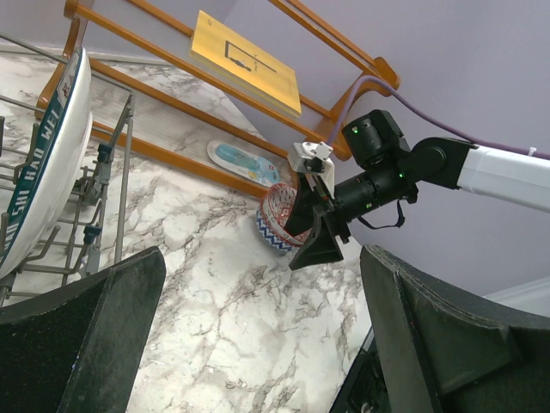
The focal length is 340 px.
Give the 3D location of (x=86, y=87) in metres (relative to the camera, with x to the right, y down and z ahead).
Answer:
(-0.134, -0.086, 0.233)

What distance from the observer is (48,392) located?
0.242 feet

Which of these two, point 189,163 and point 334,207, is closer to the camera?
point 334,207

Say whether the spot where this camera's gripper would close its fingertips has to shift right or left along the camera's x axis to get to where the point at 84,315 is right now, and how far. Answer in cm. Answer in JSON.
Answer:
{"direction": "left", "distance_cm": 4.3}

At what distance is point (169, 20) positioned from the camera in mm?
545

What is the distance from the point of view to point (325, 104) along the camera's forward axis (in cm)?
76.1

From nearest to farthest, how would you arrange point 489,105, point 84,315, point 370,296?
point 84,315, point 370,296, point 489,105

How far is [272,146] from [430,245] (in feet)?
1.378

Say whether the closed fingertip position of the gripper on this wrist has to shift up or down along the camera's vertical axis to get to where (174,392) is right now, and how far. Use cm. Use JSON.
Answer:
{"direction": "down", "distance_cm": 17.4}

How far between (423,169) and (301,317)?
11.24 inches

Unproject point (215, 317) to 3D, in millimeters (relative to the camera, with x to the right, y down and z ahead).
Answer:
(-83, 139, 441)

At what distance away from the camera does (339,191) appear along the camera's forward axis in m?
0.471

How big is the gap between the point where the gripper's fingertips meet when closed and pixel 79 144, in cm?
16.8

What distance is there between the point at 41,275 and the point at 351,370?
43.9cm

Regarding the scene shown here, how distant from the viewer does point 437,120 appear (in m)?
0.668

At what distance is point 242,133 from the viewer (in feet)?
2.416

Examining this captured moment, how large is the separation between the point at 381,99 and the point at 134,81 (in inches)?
19.66

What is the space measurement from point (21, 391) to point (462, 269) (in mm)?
811

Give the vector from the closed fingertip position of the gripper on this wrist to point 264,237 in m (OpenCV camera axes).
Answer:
(-0.016, 0.024, 0.403)

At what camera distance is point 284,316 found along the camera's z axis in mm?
512

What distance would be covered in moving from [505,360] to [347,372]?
517 mm

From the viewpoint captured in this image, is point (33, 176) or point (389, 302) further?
point (33, 176)

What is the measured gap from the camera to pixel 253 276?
0.525 metres

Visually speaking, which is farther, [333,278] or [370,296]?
[333,278]

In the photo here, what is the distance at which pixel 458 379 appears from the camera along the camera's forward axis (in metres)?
0.071

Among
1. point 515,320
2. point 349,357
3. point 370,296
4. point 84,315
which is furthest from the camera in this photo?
point 349,357

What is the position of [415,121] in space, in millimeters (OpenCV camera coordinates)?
(286, -186, 699)
